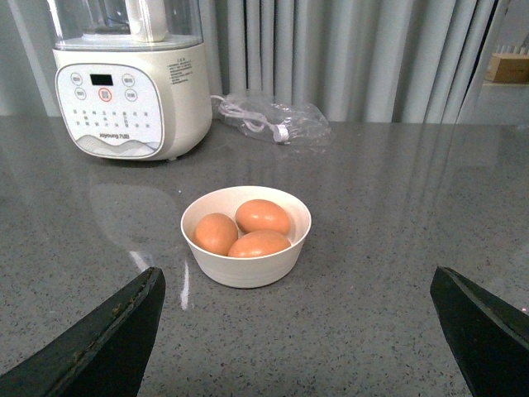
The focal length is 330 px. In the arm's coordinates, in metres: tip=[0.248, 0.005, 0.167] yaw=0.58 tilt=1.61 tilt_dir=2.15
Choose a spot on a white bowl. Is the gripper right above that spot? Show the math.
White bowl: at (232, 272)
Going straight down, the gripper lands: below the image
Offset right in the image ≈ -0.037 m
Offset up in the image ≈ 0.134 m
Image right, in the arm's axes = (cos(yaw), sin(yaw)) = (cos(0.58), sin(0.58)) = (0.836, 0.548)
Image up, in the arm's axes = (-sin(yaw), cos(yaw)) = (-0.548, 0.836)
Move = offset right * image right + offset up * image up = -0.037 * (0.836, 0.548) + 0.134 * (-0.548, 0.836) = (-0.104, 0.092) m
New position = tip + move = (0.248, 0.005) + (-0.104, 0.092) = (0.144, 0.097) m
Length of the move = sqrt((-0.104)^2 + 0.092^2) = 0.139 m
Lined up (within 0.02 m)? 0.139 >= 0.02, so no
